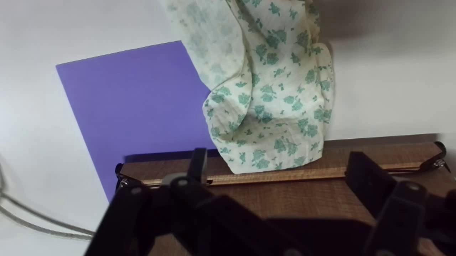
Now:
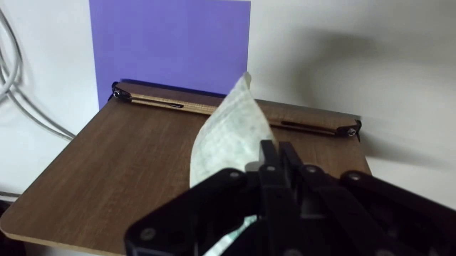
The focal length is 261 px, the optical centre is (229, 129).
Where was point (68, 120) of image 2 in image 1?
[75, 216]
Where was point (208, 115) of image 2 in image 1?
[248, 183]
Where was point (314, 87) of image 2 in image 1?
[371, 113]
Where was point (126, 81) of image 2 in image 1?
[131, 159]
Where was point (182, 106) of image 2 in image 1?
[211, 182]
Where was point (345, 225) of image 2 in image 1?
on the gripper
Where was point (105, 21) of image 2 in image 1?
[85, 94]
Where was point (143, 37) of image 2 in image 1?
[138, 102]
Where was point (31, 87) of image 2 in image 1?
[19, 189]
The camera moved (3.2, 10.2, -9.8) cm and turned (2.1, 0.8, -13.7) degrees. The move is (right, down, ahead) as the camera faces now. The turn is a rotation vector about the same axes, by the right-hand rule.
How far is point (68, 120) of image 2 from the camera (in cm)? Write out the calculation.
Same point in image 1: (75, 216)
Lens distortion: small
With the camera's turn undone = (75, 216) rotated by (-2.1, -0.8, 13.7) degrees = (51, 187)
Parallax in y = 187 - 120 = 67 px
Pixels from centre = 187 - 129 = 58 px
Depth = (focal length · move down - pixels from centre · move ahead) / parallax = (261 · 10.2 - 58 · (-9.8)) / 67 = (2662.2 - (-568.4)) / 67 = 3230.6 / 67 = 48.2 cm
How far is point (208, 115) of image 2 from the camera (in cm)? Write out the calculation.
Same point in image 1: (248, 183)
Lens distortion: small
With the camera's turn undone = (248, 183) rotated by (-2.1, -0.8, 13.7) degrees = (230, 195)
Parallax in y = 195 - 115 = 80 px
Pixels from centre = 195 - 129 = 66 px
Depth = (focal length · move down - pixels from centre · move ahead) / parallax = (261 · 10.2 - 66 · (-9.8)) / 80 = (2662.2 - (-646.8)) / 80 = 3309 / 80 = 41.4 cm
